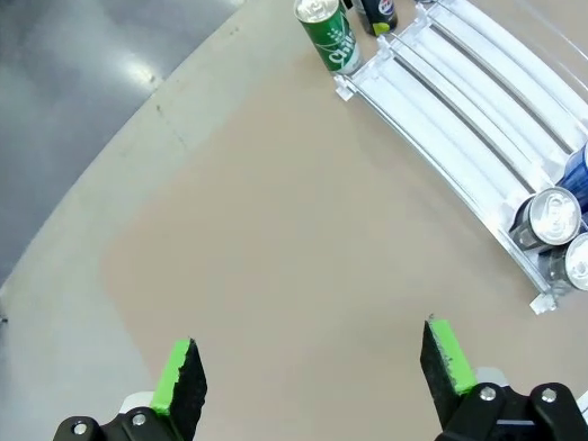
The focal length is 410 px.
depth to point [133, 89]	6.1 feet
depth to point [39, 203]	6.5 feet
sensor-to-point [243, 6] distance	5.6 feet
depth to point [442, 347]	0.4 feet
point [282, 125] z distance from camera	1.8 feet
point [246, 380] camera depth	1.7 feet
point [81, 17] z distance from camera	7.1 feet
